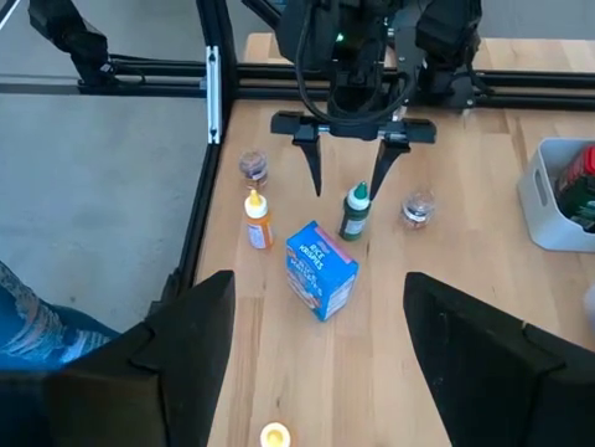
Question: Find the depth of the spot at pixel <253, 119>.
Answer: roughly 70.0 cm

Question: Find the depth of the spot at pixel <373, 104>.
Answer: roughly 39.7 cm

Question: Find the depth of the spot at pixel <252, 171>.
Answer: roughly 59.2 cm

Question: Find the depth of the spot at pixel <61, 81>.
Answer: roughly 197.6 cm

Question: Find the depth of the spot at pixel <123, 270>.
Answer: roughly 145.9 cm

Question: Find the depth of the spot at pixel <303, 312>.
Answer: roughly 52.6 cm

